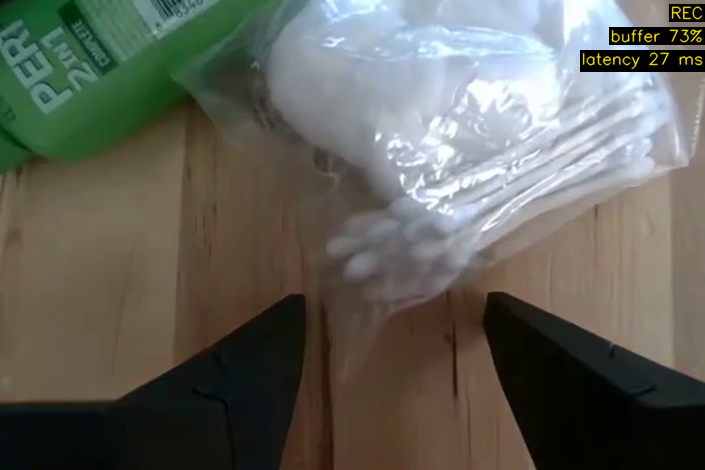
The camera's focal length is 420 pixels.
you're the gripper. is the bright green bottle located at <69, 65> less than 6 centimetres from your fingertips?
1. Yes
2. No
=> 2.
